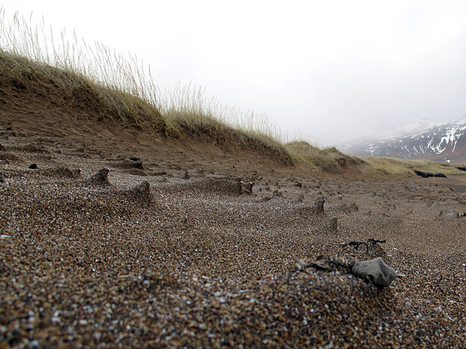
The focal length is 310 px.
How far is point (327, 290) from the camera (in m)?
0.275
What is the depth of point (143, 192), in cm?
41.8
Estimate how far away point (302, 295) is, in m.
0.267
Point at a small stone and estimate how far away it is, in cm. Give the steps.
Pixel: (375, 272)
Edge pixels: (353, 266), (397, 276)
Apparent size = √((397 − 353)² + (276 − 266)²) = 45 px
Physical size ≈ 4.5 cm
Depth = focal length × physical size ÷ apparent size = 310 × 4.5 ÷ 45 = 31.0 cm
